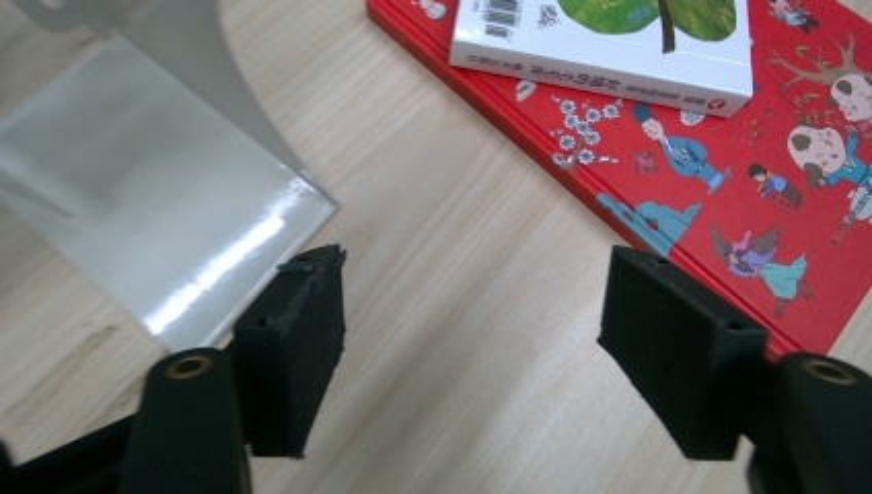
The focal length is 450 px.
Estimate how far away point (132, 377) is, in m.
0.167
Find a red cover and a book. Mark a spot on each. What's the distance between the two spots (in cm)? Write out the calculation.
Red cover: pixel (770, 237), depth ≈ 18.5 cm
Book: pixel (655, 52), depth ≈ 19.0 cm
Difference across the image ≈ 9.2 cm
Depth difference = 19.0 − 18.5 = 0.5 cm
Total distance = √(difference across the image² + depth difference²) = √(9.2² + 0.5²) = 9.2 cm
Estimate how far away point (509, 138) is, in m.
0.203
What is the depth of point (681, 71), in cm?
18.8
